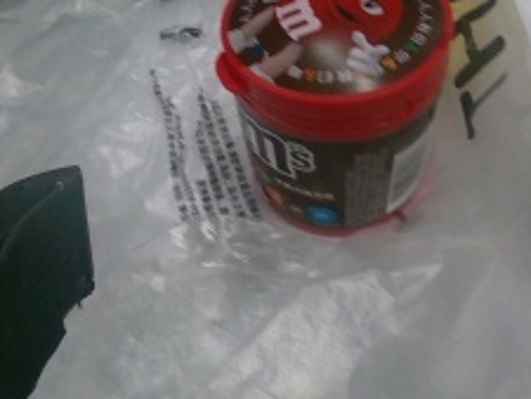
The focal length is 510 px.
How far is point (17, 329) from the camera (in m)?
0.067
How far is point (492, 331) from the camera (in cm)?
14.6
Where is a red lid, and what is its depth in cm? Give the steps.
Pixel: (338, 17)
Edges: (222, 25), (445, 60)
Size in pixels = sqrt((445 - 222)**2 + (60 - 25)**2) = 226 px
Actual size ~ 6.1 cm
Depth = focal length * actual size / size in pixels = 510 * 6.1 / 226 = 13.8 cm
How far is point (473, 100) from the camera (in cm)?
17.5
